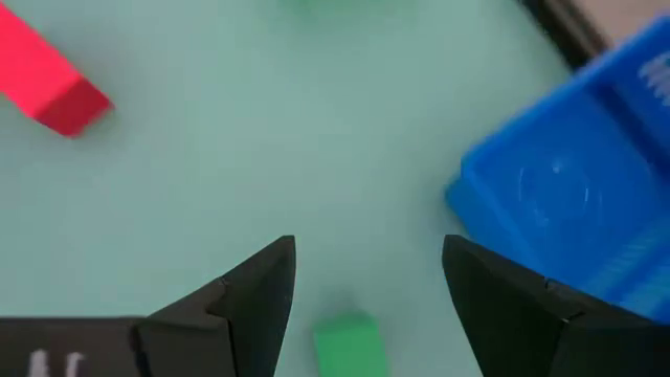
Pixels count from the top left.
what's the real distance the small green block @ 348,344 to the spot at pixel 135,49
Round it.
=> About 18 centimetres.
Identify the one closer to the camera: the small green block @ 348,344 or the blue bin @ 586,199.
=> Going with the small green block.
Please report the distance between the lens and the spot at pixel 498,292. Round it.
=> That's 8 centimetres.
How far away from the viewer does the spot at pixel 94,215 sit? Round it.
=> Depth: 16 centimetres.
Which has the larger depth value, the spot at pixel 618,30 or the spot at pixel 424,184?
=> It would be the spot at pixel 618,30.
What's the camera depth reading for the spot at pixel 135,49? Round it.
=> It's 18 centimetres away.
what is distance of the spot at pixel 271,126 to the camera
Round it.
=> Close to 18 centimetres.
distance from the spot at pixel 498,292 to the blue bin @ 586,199? Round it.
=> My estimate is 16 centimetres.
